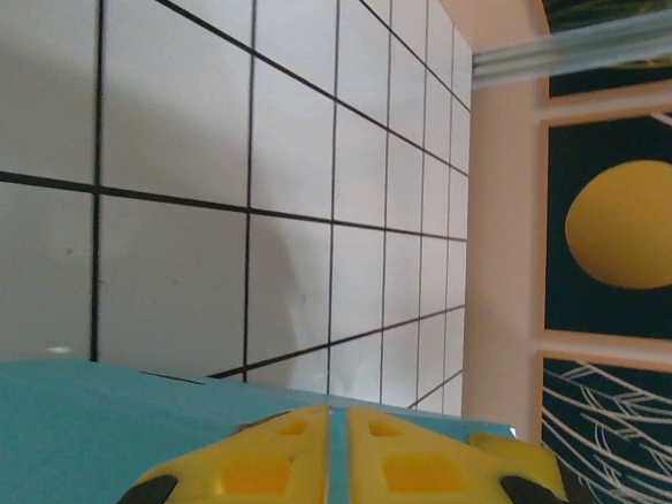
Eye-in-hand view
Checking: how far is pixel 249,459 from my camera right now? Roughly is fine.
70 millimeters, roughly.

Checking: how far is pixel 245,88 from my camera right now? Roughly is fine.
283 millimeters, roughly.

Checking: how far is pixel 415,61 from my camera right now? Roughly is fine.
518 millimeters, roughly.

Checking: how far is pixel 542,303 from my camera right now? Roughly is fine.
691 millimeters, roughly.

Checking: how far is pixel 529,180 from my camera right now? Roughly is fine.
705 millimeters, roughly.

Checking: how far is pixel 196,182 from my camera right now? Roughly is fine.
251 millimeters, roughly.

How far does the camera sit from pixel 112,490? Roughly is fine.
Estimated at 112 millimeters.

